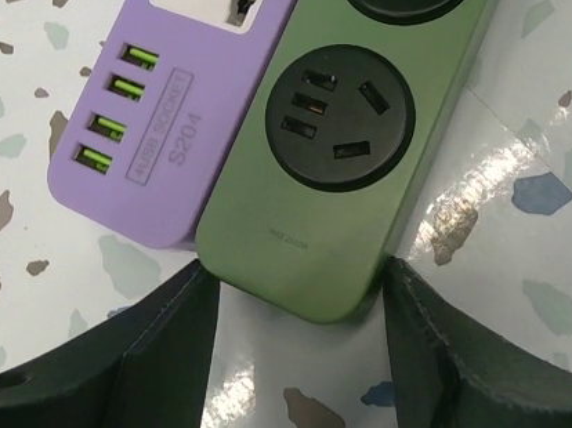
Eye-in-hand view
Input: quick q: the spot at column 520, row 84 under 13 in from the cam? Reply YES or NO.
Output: YES
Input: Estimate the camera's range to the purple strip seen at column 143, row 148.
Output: Roughly 5.8 in
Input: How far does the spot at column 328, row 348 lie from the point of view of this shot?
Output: Roughly 6.1 in
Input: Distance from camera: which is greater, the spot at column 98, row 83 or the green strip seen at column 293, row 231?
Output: The spot at column 98, row 83
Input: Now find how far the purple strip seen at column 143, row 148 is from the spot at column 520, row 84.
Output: Roughly 4.2 in
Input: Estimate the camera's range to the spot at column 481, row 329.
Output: Roughly 3.6 in
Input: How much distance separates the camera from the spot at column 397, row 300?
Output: Roughly 4.7 in
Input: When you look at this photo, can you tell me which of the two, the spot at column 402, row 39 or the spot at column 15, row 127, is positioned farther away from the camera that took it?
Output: The spot at column 15, row 127
